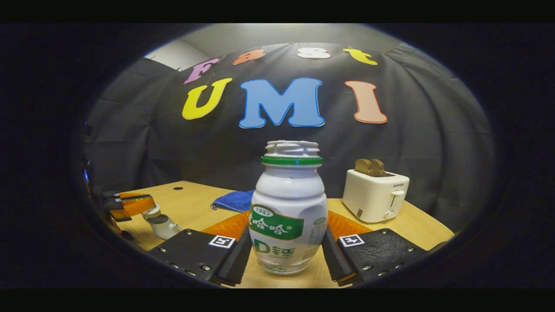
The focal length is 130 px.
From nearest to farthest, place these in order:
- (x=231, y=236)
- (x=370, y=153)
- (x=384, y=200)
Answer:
(x=231, y=236)
(x=384, y=200)
(x=370, y=153)

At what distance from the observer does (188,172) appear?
684mm

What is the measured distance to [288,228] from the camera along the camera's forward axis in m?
0.078

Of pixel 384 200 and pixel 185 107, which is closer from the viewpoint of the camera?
pixel 384 200

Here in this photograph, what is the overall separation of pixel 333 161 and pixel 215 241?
0.531 metres

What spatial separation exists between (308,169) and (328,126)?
1.595 feet

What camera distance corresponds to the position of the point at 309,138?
517 mm

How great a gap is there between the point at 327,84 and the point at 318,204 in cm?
61.8

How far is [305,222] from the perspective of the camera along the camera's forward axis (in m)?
0.079

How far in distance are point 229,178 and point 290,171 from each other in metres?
0.596

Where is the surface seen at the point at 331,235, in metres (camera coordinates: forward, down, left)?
(0.084, 0.063, -0.043)

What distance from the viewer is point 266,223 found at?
0.269ft

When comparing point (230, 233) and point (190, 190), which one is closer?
point (230, 233)

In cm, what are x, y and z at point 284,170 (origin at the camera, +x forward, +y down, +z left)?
(8.5, 0.3, -0.4)

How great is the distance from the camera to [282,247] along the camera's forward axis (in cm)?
8.1

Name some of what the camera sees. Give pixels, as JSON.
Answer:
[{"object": "teapot lid", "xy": [151, 211]}, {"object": "upright water bottle", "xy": [288, 208]}]

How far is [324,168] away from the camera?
0.528 m

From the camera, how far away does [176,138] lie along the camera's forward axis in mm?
622
